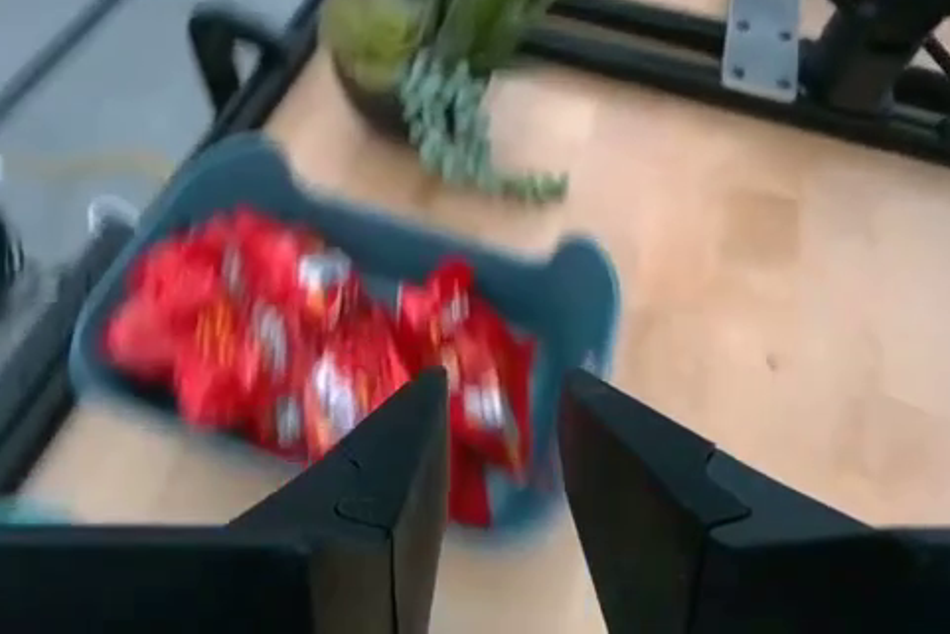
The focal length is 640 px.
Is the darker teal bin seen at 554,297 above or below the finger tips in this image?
above

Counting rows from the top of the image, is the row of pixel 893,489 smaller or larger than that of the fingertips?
larger

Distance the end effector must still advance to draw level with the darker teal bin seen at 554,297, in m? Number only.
0.194

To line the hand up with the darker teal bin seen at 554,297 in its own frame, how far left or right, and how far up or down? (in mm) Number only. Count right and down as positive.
(37, 57)

